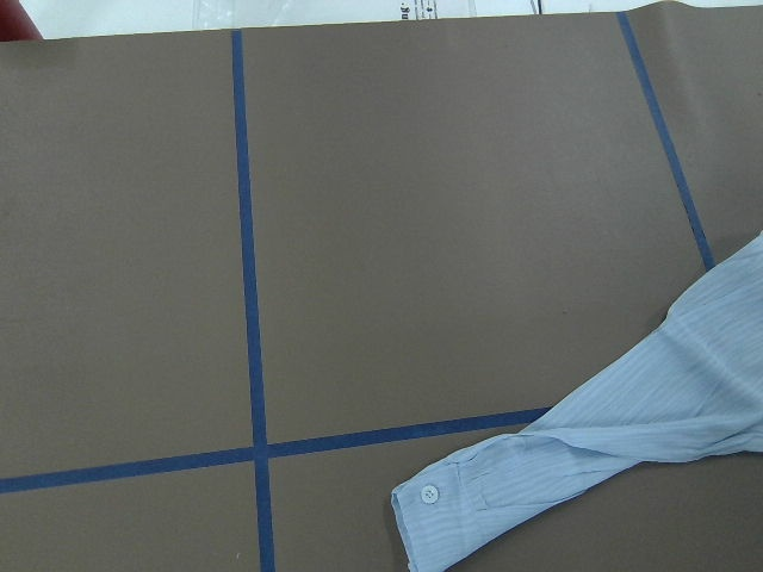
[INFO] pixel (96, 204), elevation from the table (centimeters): 0.0
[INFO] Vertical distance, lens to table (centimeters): 43.2
